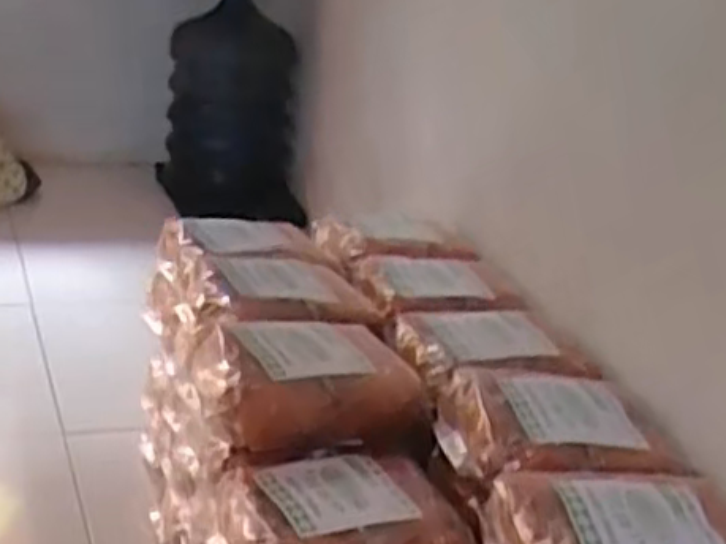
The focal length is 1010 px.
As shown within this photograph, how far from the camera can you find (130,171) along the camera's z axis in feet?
7.989

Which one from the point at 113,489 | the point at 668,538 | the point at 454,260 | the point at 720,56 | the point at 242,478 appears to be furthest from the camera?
the point at 113,489

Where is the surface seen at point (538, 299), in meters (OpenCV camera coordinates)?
(0.200, 0.032, 1.167)

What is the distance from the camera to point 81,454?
1255 mm

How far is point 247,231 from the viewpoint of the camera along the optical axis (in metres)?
1.169

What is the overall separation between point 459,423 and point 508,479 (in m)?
0.102

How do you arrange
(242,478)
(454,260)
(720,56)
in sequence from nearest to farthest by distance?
(242,478) < (720,56) < (454,260)

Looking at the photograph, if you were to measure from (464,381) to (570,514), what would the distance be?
0.189 m

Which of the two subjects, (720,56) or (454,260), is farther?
(454,260)

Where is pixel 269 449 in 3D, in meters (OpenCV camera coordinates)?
(-0.076, 0.145, 0.824)

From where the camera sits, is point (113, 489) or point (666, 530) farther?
point (113, 489)

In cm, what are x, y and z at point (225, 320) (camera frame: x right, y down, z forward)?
(-12.4, 4.4, 91.1)

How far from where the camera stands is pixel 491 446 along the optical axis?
773 millimetres

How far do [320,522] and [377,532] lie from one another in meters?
0.041

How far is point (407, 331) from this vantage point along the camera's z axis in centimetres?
96.6

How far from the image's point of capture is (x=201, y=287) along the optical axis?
0.966 m

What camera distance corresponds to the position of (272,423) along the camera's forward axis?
813mm

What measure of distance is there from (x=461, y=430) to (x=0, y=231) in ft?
4.869

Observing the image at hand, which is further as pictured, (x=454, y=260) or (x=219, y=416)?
(x=454, y=260)

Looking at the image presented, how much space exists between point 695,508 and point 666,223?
0.455 meters

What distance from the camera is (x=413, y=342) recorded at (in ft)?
3.147

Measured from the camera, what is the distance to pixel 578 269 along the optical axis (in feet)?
3.768

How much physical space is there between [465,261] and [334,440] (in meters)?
0.347
